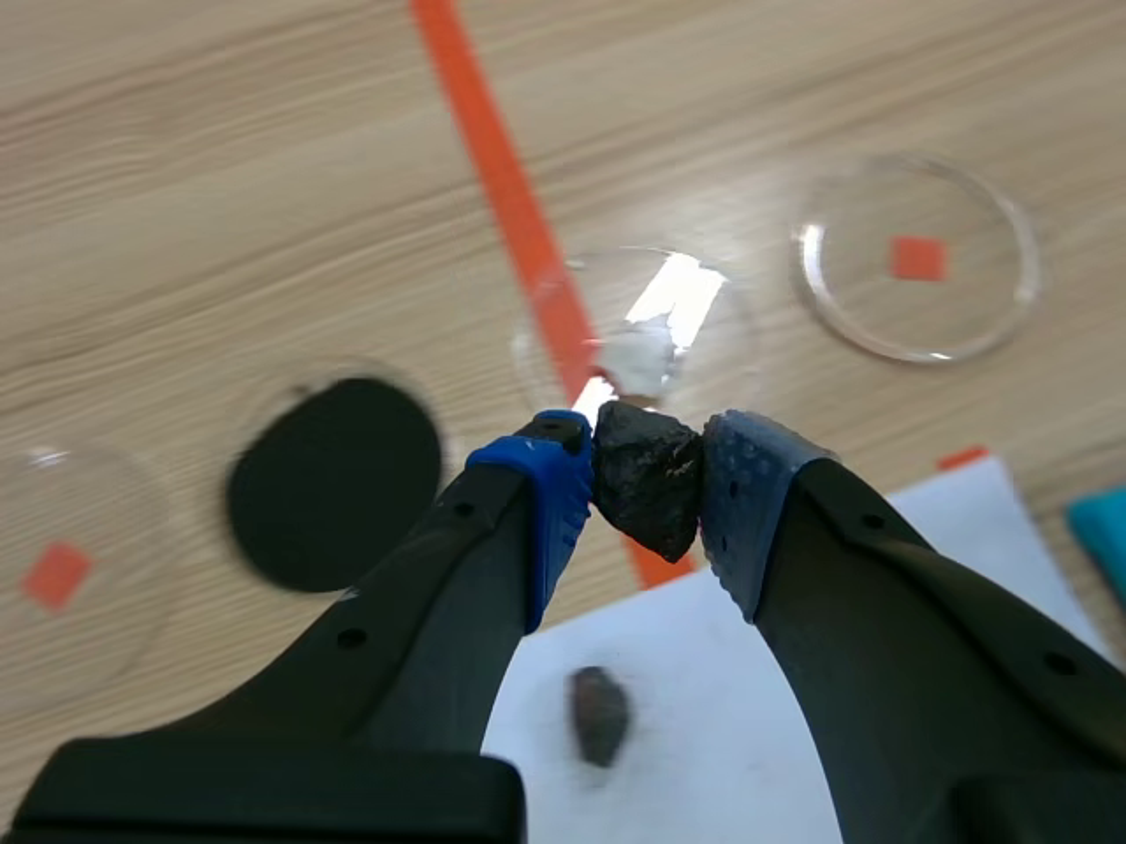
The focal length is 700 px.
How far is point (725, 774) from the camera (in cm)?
21.7
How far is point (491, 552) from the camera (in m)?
0.101
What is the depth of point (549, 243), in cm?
28.2
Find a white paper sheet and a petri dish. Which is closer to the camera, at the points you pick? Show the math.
White paper sheet: at (716, 765), depth ~ 21.7 cm
Petri dish: at (917, 255), depth ~ 27.4 cm
Comparison: 21.7 < 27.4
Closer to the camera: white paper sheet
